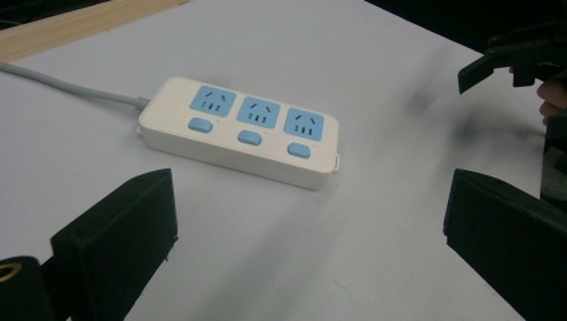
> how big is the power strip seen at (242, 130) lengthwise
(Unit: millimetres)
About 168 millimetres
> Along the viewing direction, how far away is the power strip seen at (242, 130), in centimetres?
About 24 centimetres
